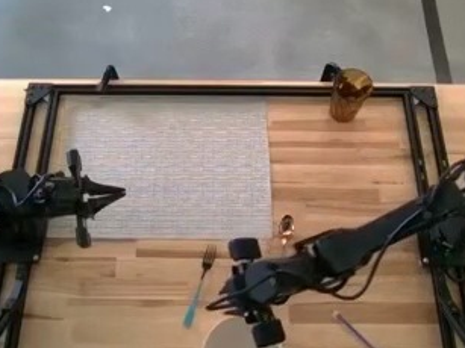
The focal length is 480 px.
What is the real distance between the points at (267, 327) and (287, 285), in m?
0.133
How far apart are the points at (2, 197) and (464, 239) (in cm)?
82.1
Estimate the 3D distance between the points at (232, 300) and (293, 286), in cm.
11.3
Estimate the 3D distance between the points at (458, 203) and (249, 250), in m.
0.353
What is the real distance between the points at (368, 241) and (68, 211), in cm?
51.9
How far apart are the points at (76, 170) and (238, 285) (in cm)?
38.6
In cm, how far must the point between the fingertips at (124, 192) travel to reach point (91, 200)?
6.8
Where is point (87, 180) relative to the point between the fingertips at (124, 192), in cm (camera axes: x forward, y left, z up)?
-3.4, 6.4, 2.4
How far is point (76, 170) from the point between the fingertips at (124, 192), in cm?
10.2
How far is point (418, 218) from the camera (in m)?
0.677
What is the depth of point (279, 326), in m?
0.823
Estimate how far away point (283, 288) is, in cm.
70.1
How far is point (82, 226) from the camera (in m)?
0.868
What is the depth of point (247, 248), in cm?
85.5
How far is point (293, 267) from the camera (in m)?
0.711
